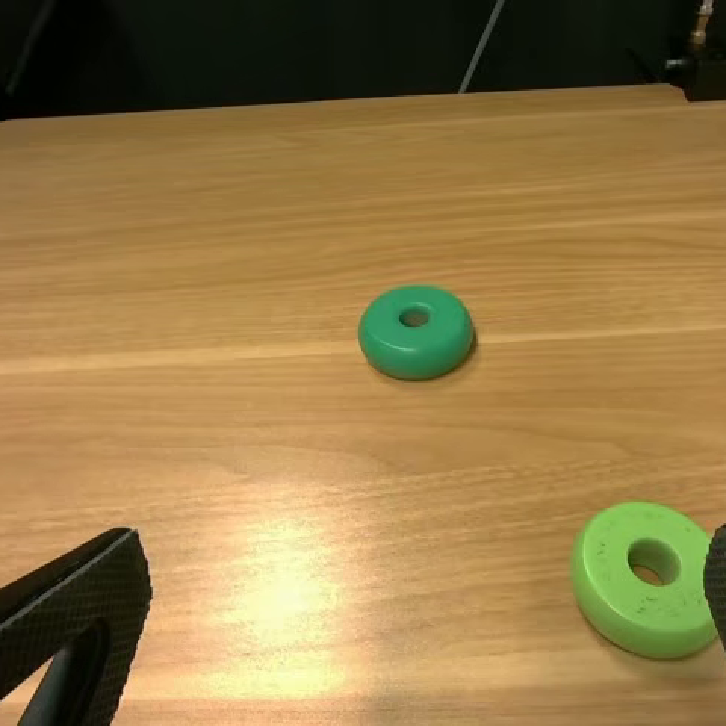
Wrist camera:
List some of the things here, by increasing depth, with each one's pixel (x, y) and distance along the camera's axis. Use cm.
light green ring: [675, 619], 18.4 cm
dark green ring: [409, 331], 28.9 cm

